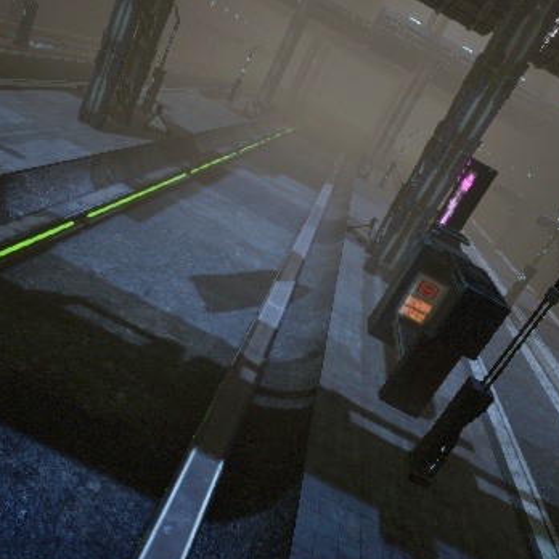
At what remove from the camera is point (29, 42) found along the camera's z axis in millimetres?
30088

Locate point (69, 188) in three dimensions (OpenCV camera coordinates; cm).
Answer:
(-691, -302, 1717)

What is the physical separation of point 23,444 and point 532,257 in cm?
3874

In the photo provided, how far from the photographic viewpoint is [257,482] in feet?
32.3

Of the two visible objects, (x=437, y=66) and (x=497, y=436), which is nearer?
(x=497, y=436)

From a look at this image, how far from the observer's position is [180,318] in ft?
46.4

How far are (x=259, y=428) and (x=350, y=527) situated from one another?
3.24 metres

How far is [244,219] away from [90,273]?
1081 centimetres

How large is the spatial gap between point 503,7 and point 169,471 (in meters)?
17.9

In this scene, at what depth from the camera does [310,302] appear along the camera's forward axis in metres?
18.2

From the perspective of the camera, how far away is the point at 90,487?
8.57m

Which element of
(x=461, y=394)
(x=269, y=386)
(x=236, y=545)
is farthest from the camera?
(x=269, y=386)

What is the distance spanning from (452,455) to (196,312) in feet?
25.3

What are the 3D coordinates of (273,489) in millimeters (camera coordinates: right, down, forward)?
(-89, 3852, 9567)

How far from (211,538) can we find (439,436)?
15.6 feet

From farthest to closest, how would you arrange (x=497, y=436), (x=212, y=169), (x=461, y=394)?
1. (x=212, y=169)
2. (x=497, y=436)
3. (x=461, y=394)

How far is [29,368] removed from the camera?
1018 cm

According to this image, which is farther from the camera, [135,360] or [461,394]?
[135,360]

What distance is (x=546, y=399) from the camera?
726 inches

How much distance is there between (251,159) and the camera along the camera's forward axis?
117 feet

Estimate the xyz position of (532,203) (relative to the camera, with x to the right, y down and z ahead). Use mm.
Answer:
(21488, -6497, 42748)

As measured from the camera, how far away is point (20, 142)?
1670 centimetres

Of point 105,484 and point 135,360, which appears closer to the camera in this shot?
point 105,484
